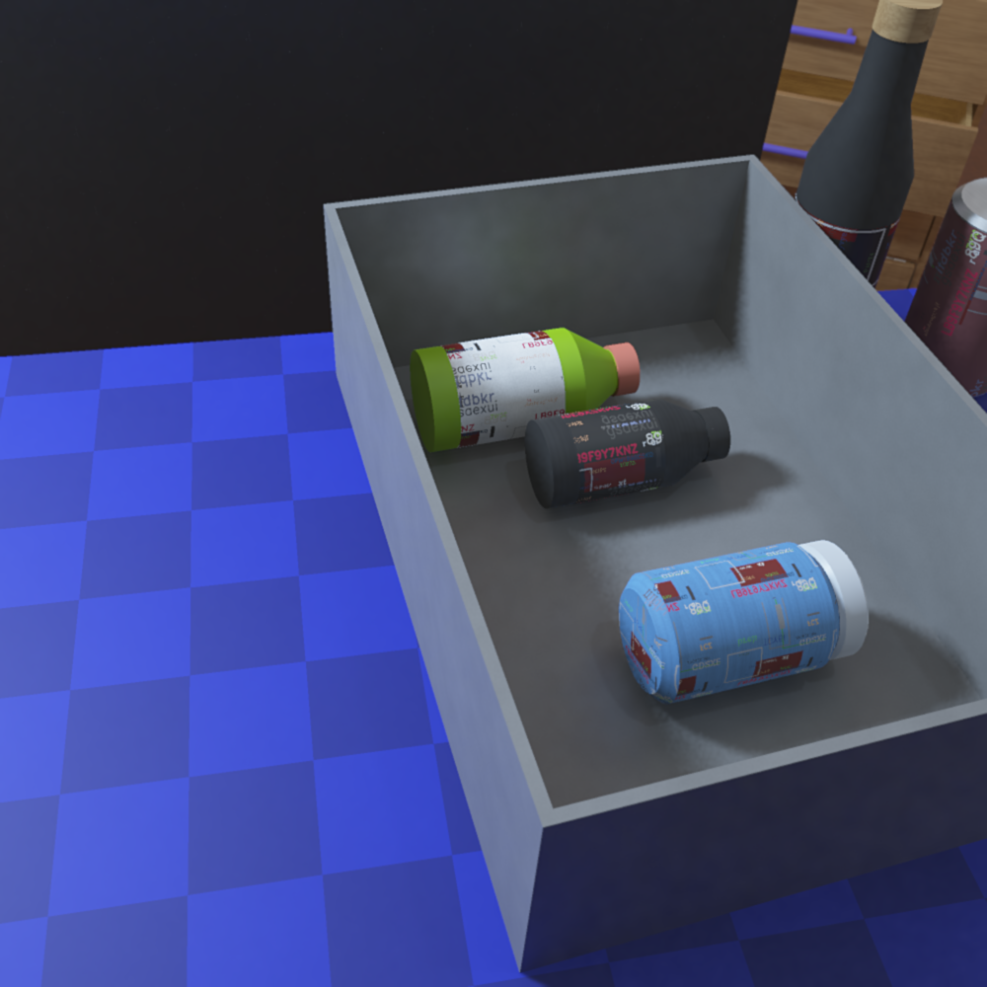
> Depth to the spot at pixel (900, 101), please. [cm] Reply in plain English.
Estimated at 57.9 centimeters.
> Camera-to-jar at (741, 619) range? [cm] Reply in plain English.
It's roughly 49.0 centimeters from the lens.
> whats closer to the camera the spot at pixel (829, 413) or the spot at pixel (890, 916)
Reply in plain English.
That would be the spot at pixel (890, 916).
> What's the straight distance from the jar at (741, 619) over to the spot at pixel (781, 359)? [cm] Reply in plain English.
Best guess: 22.8 centimeters.
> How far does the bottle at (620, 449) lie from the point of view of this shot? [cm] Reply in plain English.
About 58.4 centimeters.
